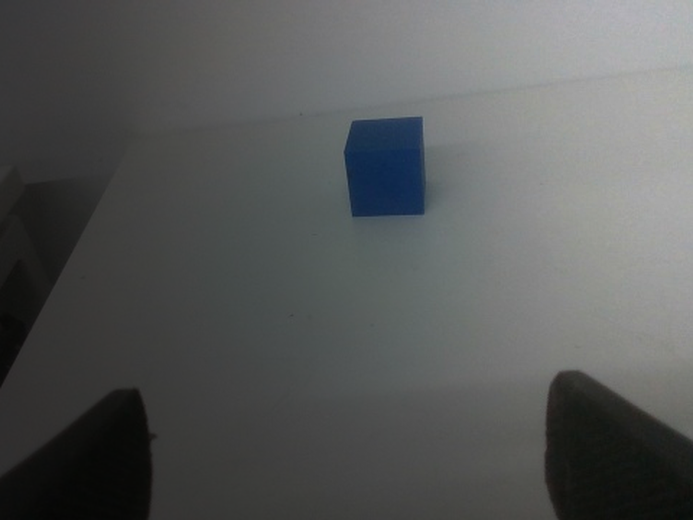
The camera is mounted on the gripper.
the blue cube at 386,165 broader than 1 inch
yes
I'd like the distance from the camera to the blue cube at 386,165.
16.1 inches
